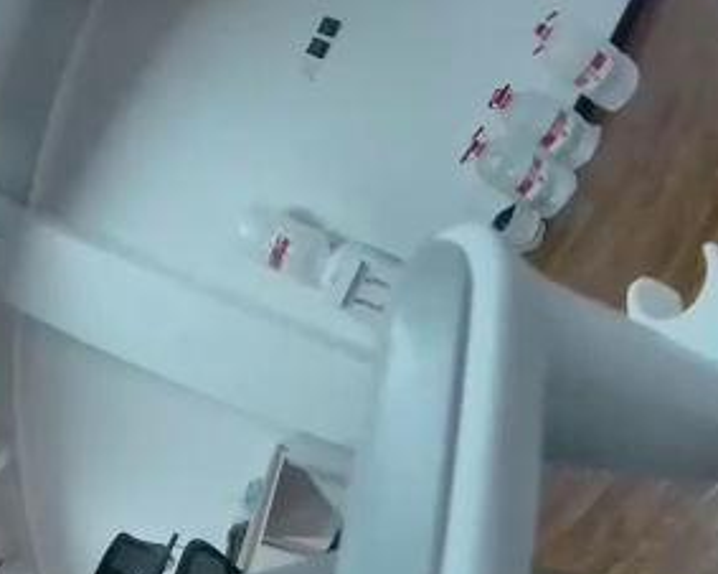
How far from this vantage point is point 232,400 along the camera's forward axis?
1958 millimetres

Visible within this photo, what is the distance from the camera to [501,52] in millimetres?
1705

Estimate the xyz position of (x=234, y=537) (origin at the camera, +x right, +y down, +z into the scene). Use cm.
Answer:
(-83.4, 152.9, 206.7)

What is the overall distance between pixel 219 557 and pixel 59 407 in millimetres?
1952

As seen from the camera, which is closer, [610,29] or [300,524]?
[610,29]

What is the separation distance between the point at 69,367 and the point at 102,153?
1.299 m

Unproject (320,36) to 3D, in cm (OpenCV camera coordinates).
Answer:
(-20.3, -119.0, 173.0)

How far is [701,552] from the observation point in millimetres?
444

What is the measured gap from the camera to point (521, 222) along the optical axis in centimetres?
166.7

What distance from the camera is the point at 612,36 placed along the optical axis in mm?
1619

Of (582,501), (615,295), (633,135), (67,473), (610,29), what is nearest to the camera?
(582,501)

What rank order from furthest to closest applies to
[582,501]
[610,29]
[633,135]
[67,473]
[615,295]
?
[67,473]
[610,29]
[633,135]
[615,295]
[582,501]

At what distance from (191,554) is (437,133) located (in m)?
1.990

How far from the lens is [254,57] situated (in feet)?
5.769

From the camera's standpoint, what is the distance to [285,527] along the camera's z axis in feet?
7.959

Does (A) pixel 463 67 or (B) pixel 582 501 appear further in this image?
(A) pixel 463 67

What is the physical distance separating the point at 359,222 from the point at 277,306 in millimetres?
603

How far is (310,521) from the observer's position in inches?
95.00

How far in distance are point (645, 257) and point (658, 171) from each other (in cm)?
34.9

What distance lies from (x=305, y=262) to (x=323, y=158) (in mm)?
523

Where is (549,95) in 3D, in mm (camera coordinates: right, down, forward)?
(834, -910, 1578)

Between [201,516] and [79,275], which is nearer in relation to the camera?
[79,275]

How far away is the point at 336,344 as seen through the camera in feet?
6.348
